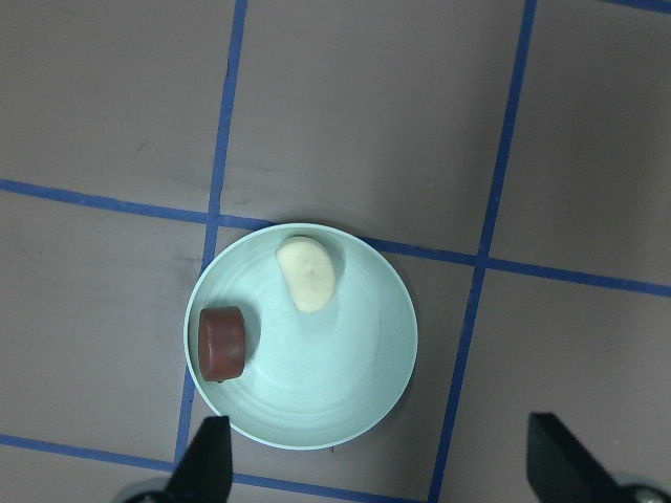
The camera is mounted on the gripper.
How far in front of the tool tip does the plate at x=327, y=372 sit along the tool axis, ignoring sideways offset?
27.4 centimeters.
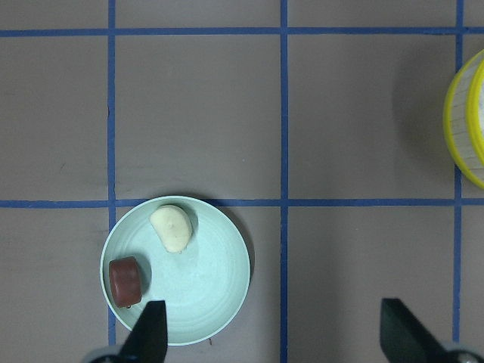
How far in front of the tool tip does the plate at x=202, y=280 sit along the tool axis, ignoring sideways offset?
31.7 centimeters.
